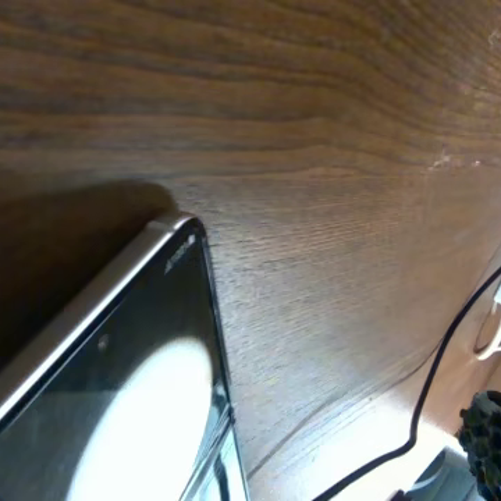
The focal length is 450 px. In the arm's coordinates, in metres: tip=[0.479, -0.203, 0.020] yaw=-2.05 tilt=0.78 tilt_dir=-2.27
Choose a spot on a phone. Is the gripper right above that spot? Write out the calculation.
Phone: at (99, 422)
Spot straight below the gripper: (187, 344)
Gap right in the picture ≈ -0.026 m
Gap up in the picture ≈ -0.002 m
Picture right, in the arm's axes = (cos(yaw), sin(yaw)) = (cos(-2.05), sin(-2.05)) = (-0.461, -0.887)
Picture up, in the arm's axes = (-sin(yaw), cos(yaw)) = (0.887, -0.461)
Move = gap right × picture right + gap up × picture up = -0.026 × (-0.461, -0.887) + (-0.002) × (0.887, -0.461) = (0.010, 0.024) m
New position = tip + move = (0.479, -0.203) + (0.010, 0.024) = (0.489, -0.179) m
Distance to move = √(0.010² + 0.024²) = 0.026 m
Lined up (within 0.02 m)? 0.026 ≥ 0.02, so no
